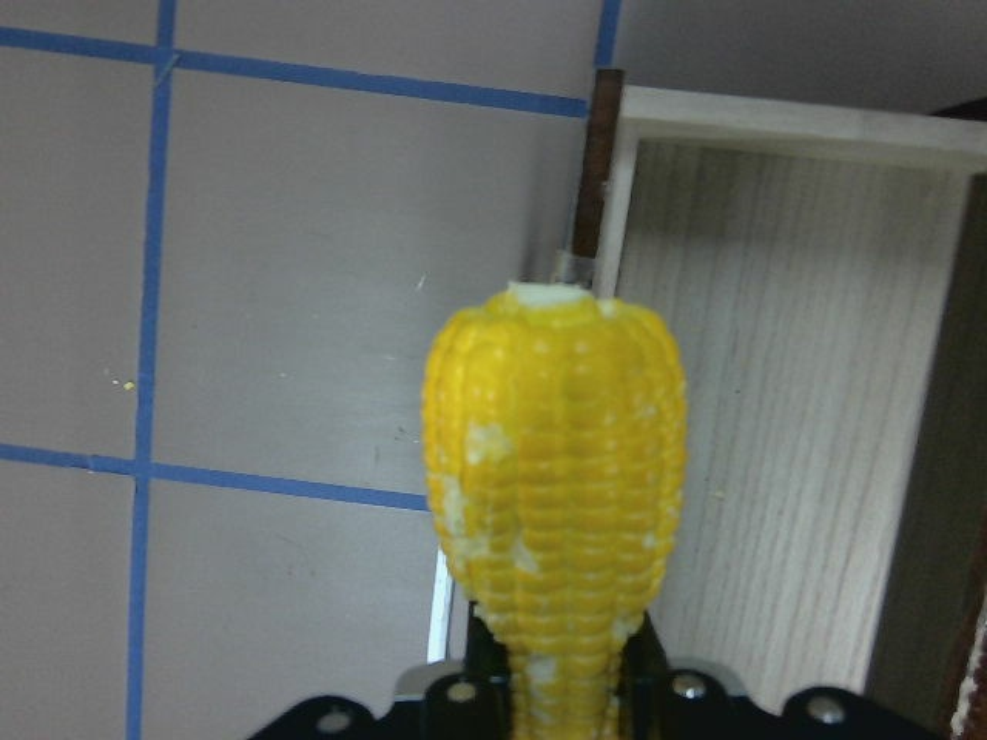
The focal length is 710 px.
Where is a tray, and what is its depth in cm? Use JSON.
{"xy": [787, 418], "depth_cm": 32.3}
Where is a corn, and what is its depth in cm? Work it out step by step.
Pixel: (555, 494)
Opposite edges: (431, 511), (680, 511)
Size in pixels = 680 − 431 = 249 px
Physical size ≈ 4.6 cm
Distance from the camera = focal length × physical size ÷ size in pixels = 710 × 4.6 ÷ 249 = 13.1 cm
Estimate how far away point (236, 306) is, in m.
0.42
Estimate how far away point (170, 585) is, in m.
0.46
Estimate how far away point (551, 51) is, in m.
0.40
